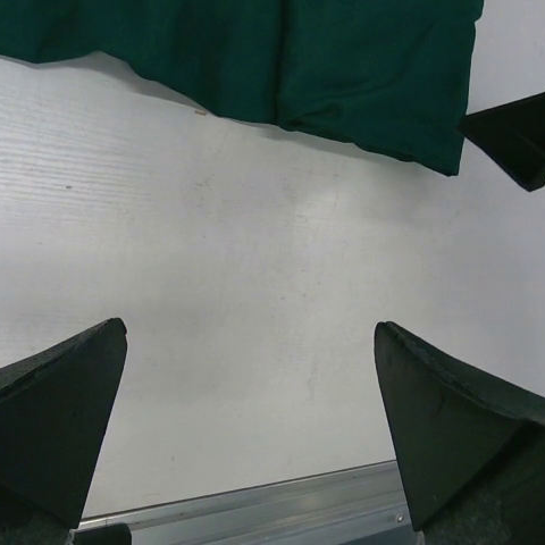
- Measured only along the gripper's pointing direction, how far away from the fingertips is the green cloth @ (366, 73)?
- 304 millimetres
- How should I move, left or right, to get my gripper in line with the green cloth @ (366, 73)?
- right
